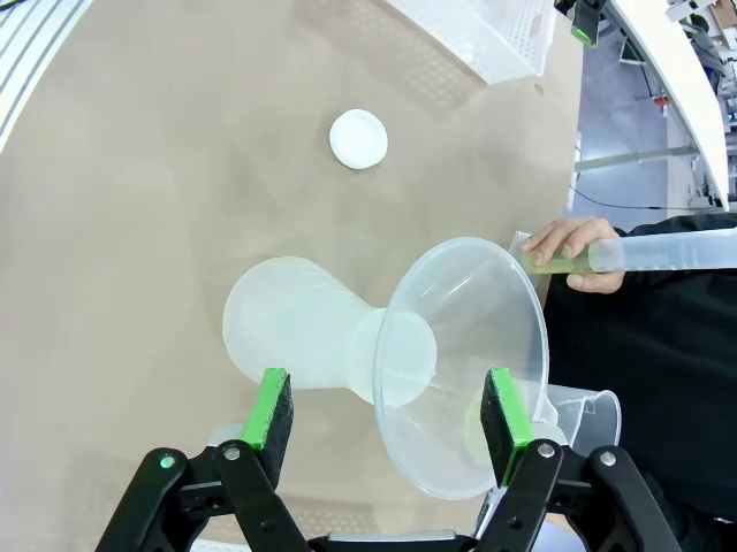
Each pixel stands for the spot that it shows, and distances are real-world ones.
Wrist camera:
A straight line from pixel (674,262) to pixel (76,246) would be 48 cm long.
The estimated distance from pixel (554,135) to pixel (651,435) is 41 cm.
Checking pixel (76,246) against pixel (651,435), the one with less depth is pixel (76,246).
